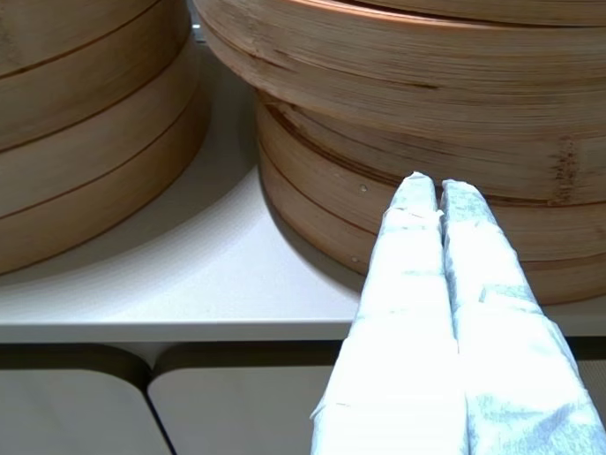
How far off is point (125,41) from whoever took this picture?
28.8 cm.
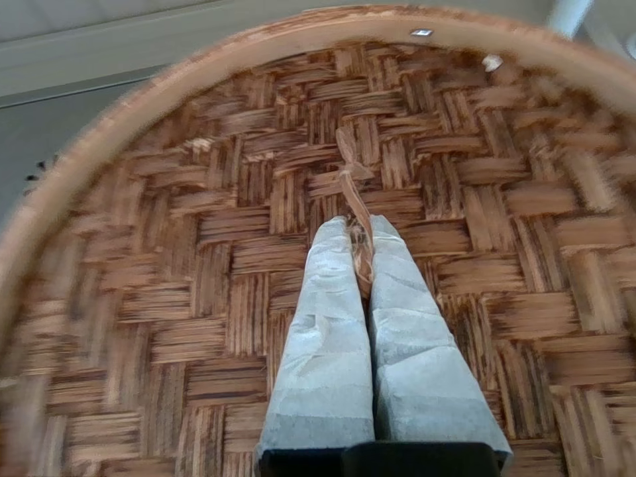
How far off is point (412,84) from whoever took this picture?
16.9 cm.
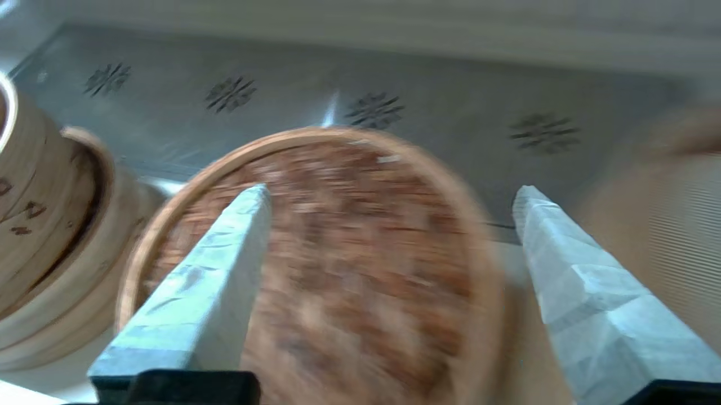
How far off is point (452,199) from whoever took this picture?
29.6 cm.
